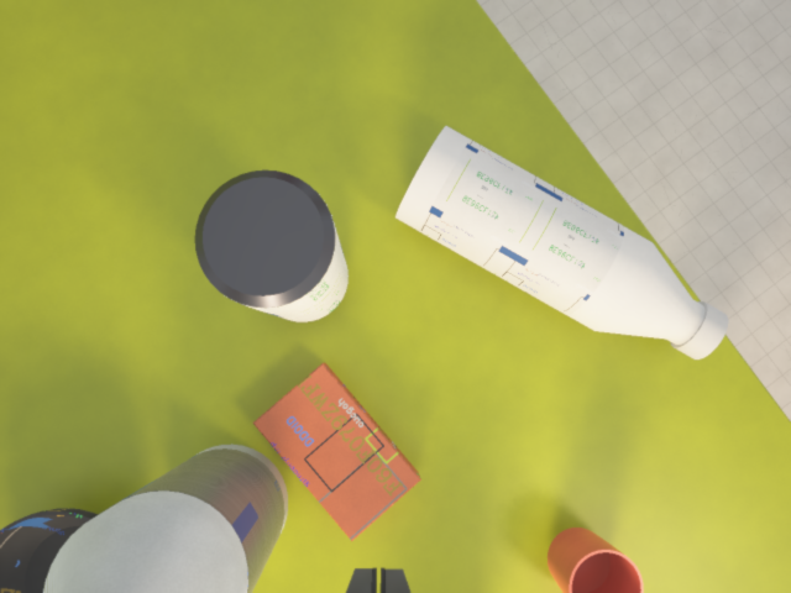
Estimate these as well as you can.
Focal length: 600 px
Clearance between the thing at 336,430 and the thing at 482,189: 9.1 cm
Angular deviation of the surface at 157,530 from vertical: 29 deg
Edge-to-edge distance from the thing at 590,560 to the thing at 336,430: 8.7 cm
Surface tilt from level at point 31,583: 1 deg
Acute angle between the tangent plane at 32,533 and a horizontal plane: 51 deg
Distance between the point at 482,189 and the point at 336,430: 15.1 cm
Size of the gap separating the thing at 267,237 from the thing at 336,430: 2.5 cm
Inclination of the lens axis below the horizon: 85 deg
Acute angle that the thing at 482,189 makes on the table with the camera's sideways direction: 30 deg
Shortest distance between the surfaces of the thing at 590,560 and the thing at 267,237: 18.4 cm
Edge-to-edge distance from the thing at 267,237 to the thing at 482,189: 3.5 cm
